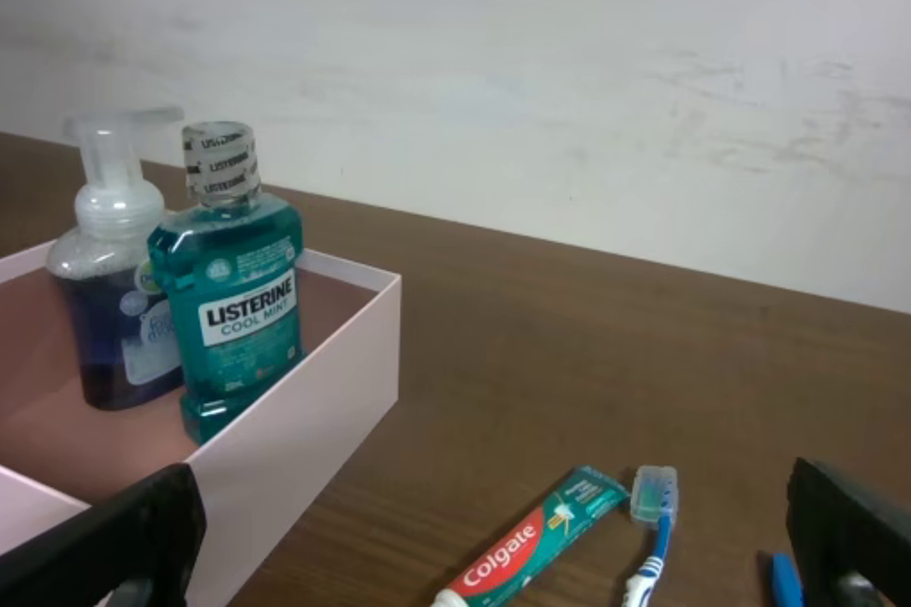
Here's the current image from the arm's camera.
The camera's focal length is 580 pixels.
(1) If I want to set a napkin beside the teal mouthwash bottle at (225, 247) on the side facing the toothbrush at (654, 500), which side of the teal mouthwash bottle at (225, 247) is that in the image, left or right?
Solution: Right.
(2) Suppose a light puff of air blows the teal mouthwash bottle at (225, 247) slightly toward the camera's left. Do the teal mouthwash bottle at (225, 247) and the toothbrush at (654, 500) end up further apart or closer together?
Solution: Further apart.
